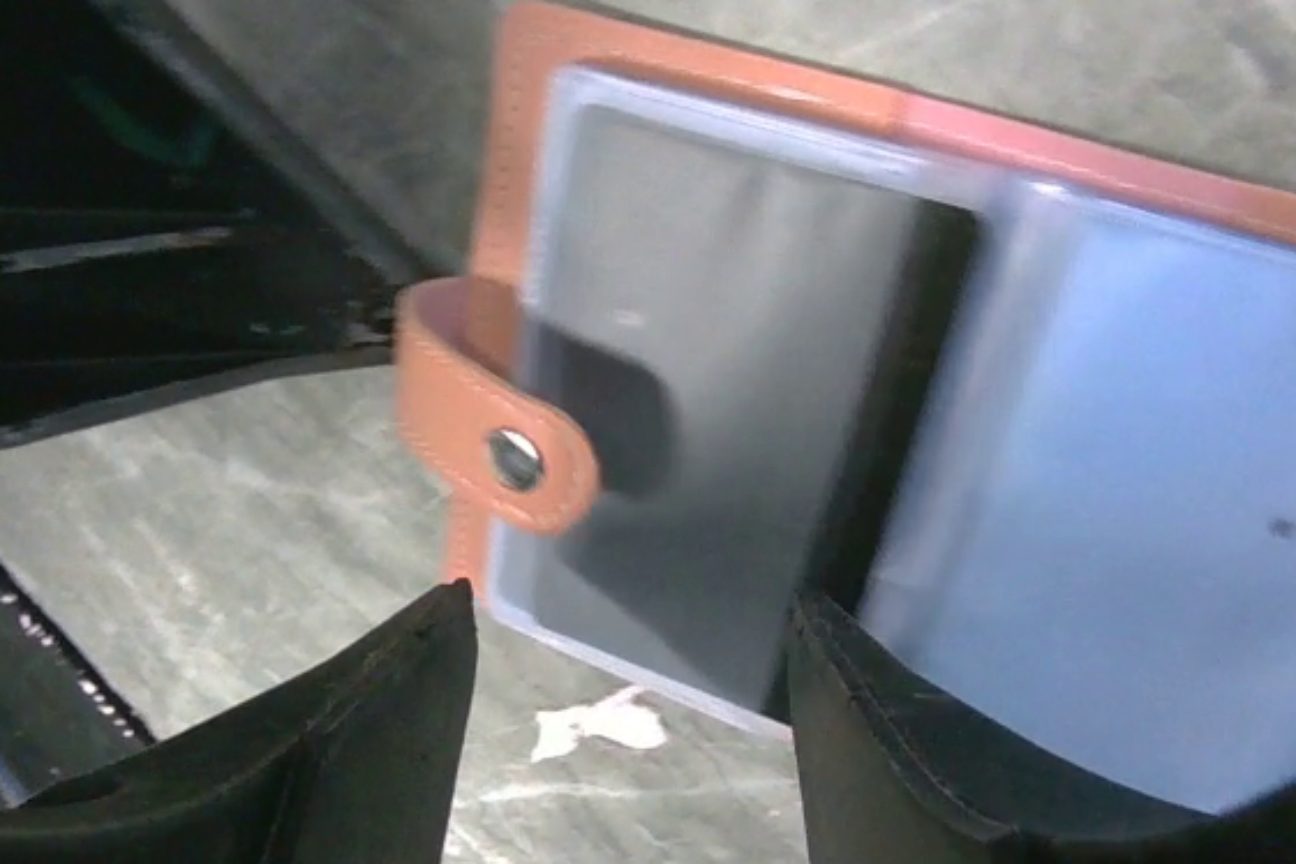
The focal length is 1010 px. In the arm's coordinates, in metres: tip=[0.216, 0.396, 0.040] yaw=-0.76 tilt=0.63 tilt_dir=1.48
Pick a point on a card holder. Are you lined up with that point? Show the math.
Card holder: at (989, 204)
Spot straight below the gripper: (671, 563)
Error right in the image: about 0.043 m
Error up in the image: about 0.059 m
Image right, in the arm's axes = (cos(yaw), sin(yaw)) = (cos(-0.76), sin(-0.76)) = (0.725, -0.689)
Image up, in the arm's axes = (-sin(yaw), cos(yaw)) = (0.689, 0.725)
Move = error right * image right + error up * image up = 0.043 * (0.725, -0.689) + 0.059 * (0.689, 0.725) = (0.072, 0.013) m
New position = tip + move = (0.216, 0.396) + (0.072, 0.013) = (0.288, 0.409) m
Length of the move = sqrt(0.072^2 + 0.013^2) = 0.073 m
Lined up (within 0.02 m)? 0.073 >= 0.02, so no
